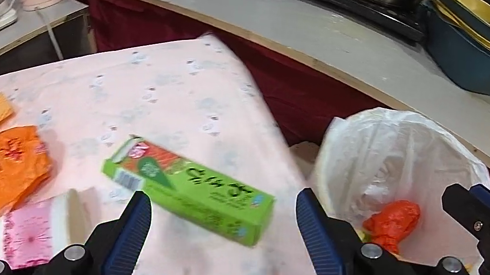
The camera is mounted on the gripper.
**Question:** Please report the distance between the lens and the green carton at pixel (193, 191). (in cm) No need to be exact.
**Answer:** Approx. 25 cm.

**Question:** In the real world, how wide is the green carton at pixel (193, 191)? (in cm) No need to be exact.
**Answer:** Approx. 5 cm.

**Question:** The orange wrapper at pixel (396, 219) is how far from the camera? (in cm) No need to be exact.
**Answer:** Approx. 35 cm.

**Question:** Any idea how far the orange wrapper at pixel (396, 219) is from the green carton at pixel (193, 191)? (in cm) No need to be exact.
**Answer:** Approx. 31 cm.

